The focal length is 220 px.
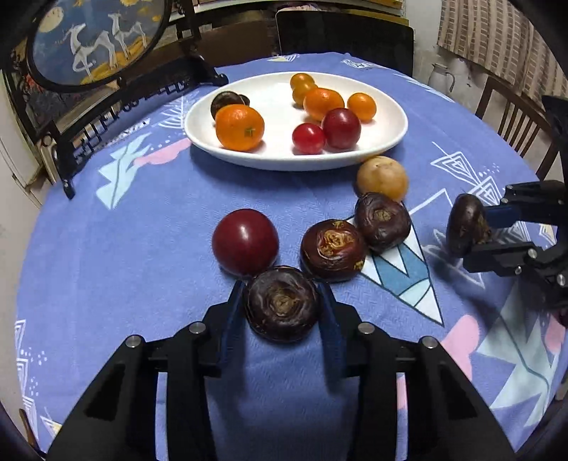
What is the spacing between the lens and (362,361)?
0.208 feet

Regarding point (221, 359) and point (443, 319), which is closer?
point (221, 359)

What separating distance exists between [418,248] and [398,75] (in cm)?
48.3

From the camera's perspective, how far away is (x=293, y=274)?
113mm

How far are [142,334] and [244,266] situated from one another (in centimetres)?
9.2

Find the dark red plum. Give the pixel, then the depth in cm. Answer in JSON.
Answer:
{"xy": [245, 241], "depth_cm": 11.5}

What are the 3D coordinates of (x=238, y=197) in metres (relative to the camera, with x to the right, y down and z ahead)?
(-0.035, -0.030, 0.178)

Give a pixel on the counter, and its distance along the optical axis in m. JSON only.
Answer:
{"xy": [124, 255], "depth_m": 0.155}

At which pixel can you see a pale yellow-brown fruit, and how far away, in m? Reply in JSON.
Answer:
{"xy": [382, 177], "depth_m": 0.143}

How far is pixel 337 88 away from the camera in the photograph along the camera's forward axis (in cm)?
27.2

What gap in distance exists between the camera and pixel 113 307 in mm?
127

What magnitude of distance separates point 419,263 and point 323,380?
101mm

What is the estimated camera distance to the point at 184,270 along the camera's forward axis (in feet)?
0.47

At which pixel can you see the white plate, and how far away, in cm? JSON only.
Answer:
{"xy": [391, 142], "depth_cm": 15.4}

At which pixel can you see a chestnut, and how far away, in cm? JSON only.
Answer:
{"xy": [282, 304], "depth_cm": 10.5}

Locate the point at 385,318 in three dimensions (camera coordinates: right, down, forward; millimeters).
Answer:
(63, 52, 113)

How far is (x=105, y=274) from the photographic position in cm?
14.5

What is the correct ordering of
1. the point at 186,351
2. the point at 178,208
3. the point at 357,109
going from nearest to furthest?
the point at 186,351
the point at 178,208
the point at 357,109

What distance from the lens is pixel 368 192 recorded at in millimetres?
146

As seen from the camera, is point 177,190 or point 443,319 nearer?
point 443,319

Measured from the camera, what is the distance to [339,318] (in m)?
0.09

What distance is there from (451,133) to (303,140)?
248mm
